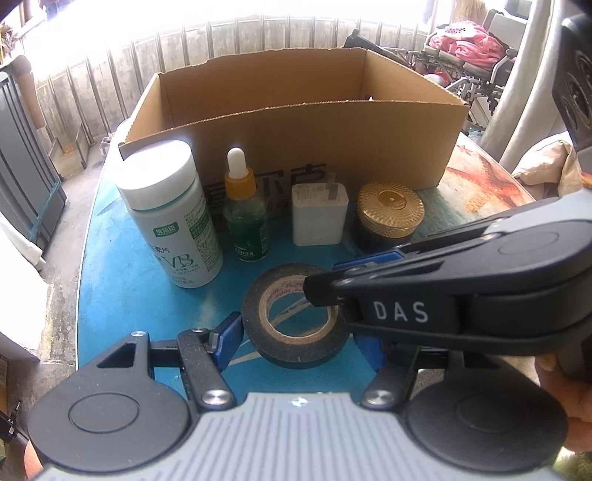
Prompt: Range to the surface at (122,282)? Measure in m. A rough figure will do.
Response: roughly 0.22 metres

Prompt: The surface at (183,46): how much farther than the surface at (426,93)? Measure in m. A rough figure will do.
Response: roughly 0.91 metres

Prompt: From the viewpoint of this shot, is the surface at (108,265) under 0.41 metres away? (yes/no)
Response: yes

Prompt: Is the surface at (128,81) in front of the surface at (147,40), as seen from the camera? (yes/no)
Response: no

